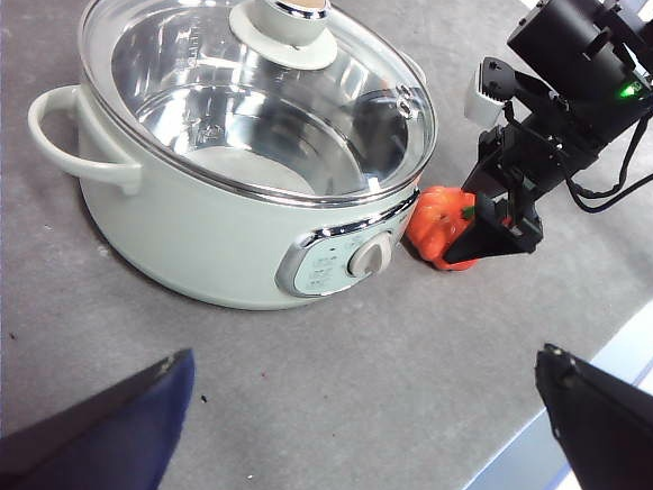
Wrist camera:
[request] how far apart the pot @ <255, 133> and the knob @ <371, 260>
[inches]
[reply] Measured point to point, the pot @ <255, 133> and the knob @ <371, 260> are 7.7in apart.
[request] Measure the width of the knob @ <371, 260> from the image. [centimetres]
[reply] From the image, the width of the knob @ <371, 260> is estimated at 3.6cm.
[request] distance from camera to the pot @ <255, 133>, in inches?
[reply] The pot @ <255, 133> lies at roughly 18.4in from the camera.
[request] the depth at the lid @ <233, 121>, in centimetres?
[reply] From where the picture was taken, the lid @ <233, 121> is about 45.5cm away.
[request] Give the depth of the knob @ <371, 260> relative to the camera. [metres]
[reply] In camera coordinates, the knob @ <371, 260> has a depth of 0.350m.
